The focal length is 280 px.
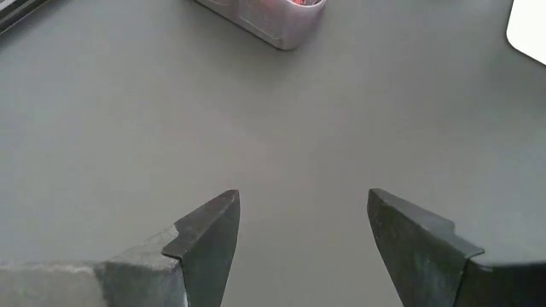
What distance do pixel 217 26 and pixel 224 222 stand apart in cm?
31.7

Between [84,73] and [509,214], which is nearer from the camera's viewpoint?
[84,73]

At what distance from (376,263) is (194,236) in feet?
0.910

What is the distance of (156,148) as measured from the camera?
0.945 ft

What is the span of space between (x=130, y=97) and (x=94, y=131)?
0.050 meters

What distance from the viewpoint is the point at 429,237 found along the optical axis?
0.219 ft

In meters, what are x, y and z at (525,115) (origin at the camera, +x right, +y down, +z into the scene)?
(0.358, -0.058, 0.390)

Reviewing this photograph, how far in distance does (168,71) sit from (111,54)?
65 millimetres

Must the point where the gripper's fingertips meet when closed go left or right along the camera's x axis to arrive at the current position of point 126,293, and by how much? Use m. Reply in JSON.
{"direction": "left", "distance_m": 0.033}

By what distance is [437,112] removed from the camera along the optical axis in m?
0.364

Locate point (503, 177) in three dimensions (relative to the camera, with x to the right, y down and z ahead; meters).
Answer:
(0.296, 0.028, 0.355)

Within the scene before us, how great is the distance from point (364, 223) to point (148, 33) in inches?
13.01

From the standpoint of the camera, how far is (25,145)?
0.267 meters

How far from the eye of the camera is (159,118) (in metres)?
0.297

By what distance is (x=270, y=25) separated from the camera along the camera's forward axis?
0.316 m

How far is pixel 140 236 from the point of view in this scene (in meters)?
0.262

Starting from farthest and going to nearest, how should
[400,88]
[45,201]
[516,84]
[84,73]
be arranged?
[516,84], [400,88], [84,73], [45,201]

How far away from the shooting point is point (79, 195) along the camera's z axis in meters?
0.263

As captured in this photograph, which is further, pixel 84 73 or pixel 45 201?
pixel 84 73

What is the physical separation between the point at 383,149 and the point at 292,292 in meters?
0.193

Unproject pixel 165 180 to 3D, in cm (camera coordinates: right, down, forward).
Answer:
(-11.2, 2.4, 28.1)

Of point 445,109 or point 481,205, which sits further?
point 445,109

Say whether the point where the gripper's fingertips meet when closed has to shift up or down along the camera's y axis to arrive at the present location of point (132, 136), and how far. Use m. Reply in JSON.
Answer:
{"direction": "up", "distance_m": 0.040}

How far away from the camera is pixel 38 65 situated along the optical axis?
290mm

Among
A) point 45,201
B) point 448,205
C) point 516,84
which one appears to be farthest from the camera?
point 516,84

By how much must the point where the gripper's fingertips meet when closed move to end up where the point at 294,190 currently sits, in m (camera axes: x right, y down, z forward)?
(0.011, 0.018, 0.192)

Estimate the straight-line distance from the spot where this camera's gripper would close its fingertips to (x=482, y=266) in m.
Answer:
0.064
